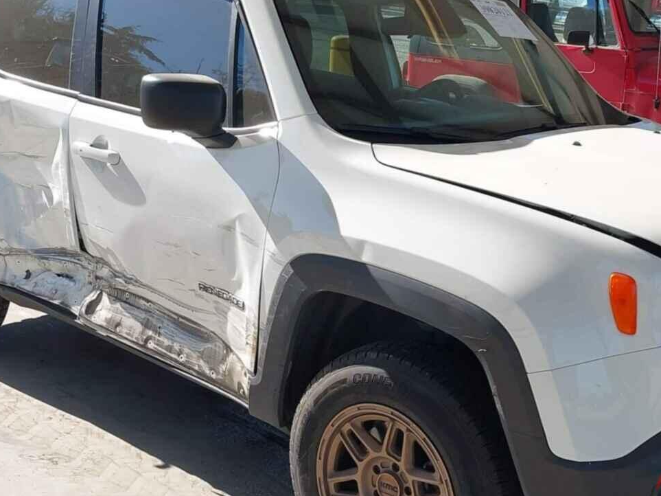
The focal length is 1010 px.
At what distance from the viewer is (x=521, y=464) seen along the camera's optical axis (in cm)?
252

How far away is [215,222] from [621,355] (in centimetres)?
139

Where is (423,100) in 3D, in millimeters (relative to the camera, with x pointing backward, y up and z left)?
(-3385, 499, -317)

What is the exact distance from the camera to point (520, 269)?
249 cm

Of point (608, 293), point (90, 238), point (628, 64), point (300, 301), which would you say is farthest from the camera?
point (628, 64)

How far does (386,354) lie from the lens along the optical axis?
2.80 meters

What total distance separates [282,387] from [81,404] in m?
1.57

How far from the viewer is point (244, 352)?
3243 millimetres

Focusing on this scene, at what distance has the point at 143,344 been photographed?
3.64m

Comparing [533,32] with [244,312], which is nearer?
[244,312]

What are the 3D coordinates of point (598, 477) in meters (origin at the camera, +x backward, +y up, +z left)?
(-2.42, -0.54, -0.63)

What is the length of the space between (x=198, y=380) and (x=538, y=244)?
1.44 m

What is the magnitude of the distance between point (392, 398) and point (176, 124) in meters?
1.06

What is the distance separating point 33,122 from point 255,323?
4.69ft

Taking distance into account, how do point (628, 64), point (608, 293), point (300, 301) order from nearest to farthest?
point (608, 293)
point (300, 301)
point (628, 64)

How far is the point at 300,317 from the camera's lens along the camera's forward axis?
118 inches

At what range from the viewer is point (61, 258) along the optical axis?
3980 millimetres

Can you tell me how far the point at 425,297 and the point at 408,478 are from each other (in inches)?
20.5

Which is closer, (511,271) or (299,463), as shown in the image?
(511,271)

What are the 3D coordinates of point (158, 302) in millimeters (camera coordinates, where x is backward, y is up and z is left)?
(-3548, -184, 590)

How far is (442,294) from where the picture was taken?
2.60 meters

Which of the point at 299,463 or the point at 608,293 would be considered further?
the point at 299,463

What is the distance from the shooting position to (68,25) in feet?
13.0
